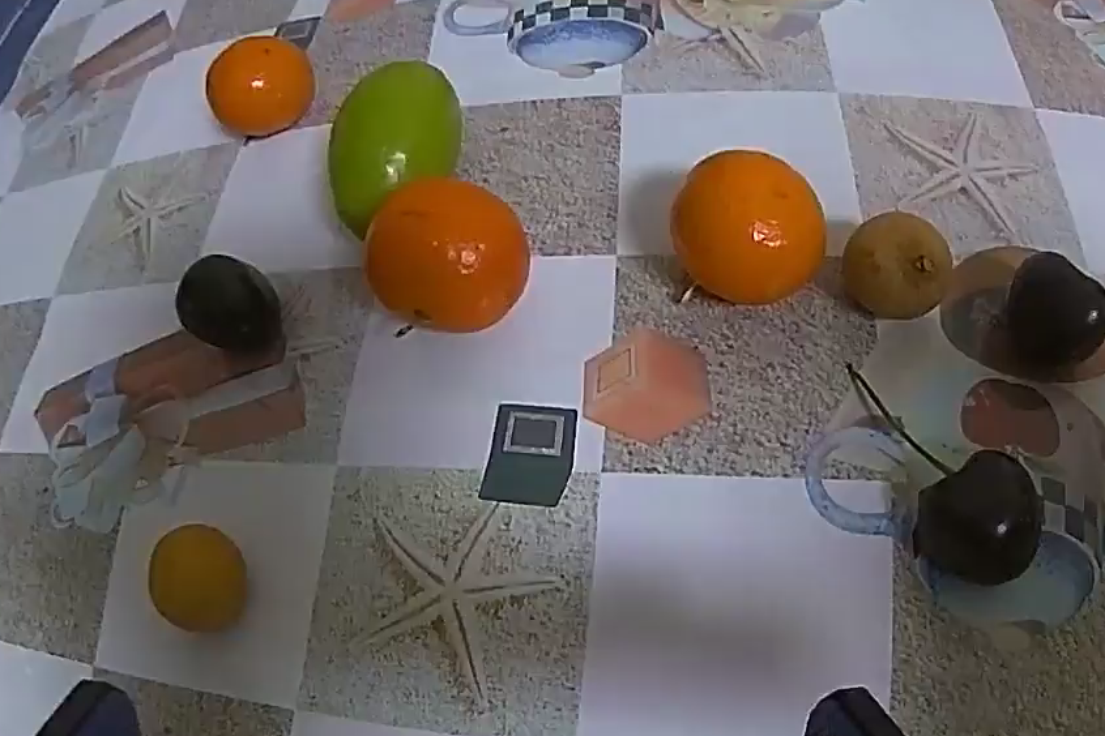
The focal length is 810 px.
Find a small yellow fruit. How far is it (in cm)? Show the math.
Pixel: (196, 574)
Opposite edges: (197, 523), (197, 633)
Span in the image = 633 − 523 = 110 px
True span ≈ 2.7 cm
Depth = focal length × true span ÷ span in the image = 810 × 2.7 ÷ 110 = 19.9 cm
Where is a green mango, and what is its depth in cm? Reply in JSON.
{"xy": [393, 144], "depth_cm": 20.2}
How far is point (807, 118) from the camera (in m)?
0.204
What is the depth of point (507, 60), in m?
0.243
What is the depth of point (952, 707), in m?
0.140
